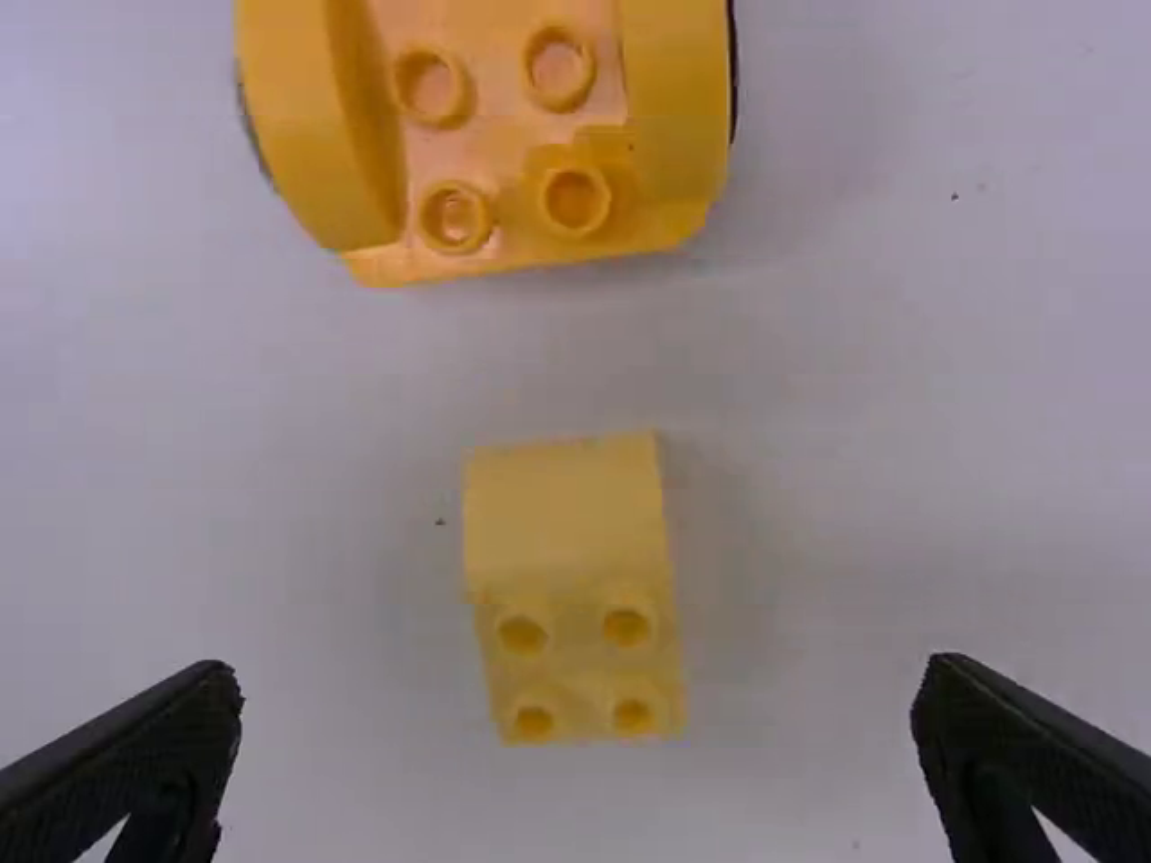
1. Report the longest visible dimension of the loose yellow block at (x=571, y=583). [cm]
~5 cm
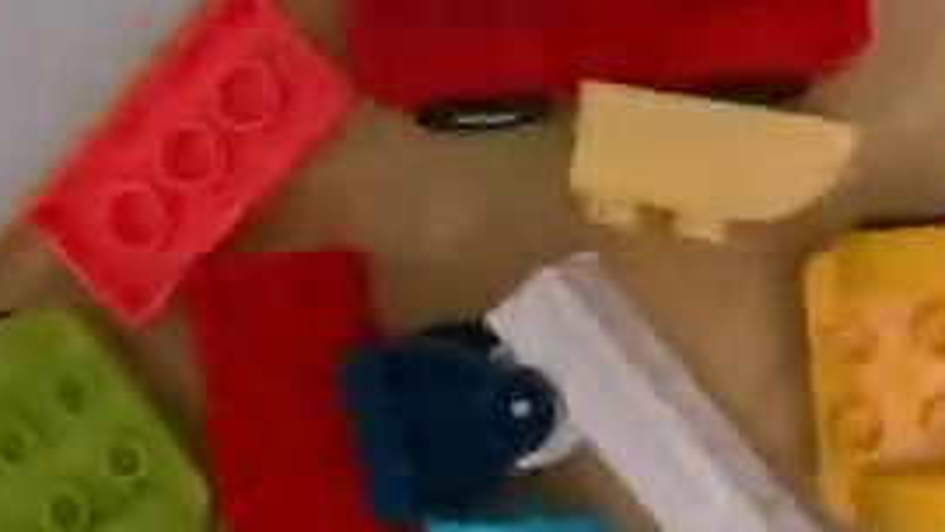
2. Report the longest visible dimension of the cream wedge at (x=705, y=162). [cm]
~5 cm
